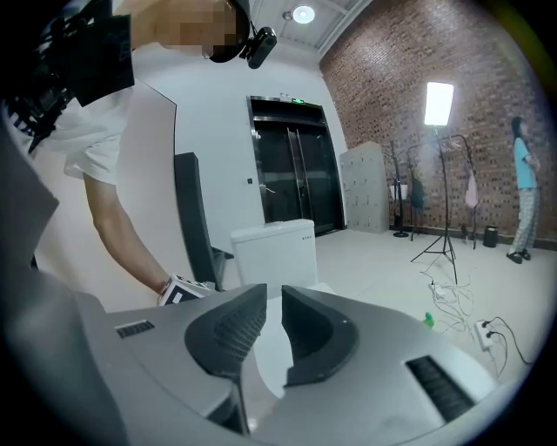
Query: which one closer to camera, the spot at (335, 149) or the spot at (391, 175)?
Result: the spot at (391, 175)
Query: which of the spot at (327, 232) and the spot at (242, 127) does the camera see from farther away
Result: the spot at (327, 232)
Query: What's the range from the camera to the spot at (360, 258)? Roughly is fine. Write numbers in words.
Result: one hundred fifty-two centimetres
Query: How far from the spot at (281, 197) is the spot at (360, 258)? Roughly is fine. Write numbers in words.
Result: one hundred seventy-eight centimetres
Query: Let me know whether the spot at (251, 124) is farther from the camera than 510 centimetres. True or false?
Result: false
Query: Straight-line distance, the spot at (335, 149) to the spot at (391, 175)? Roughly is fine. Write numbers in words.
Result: one hundred forty centimetres
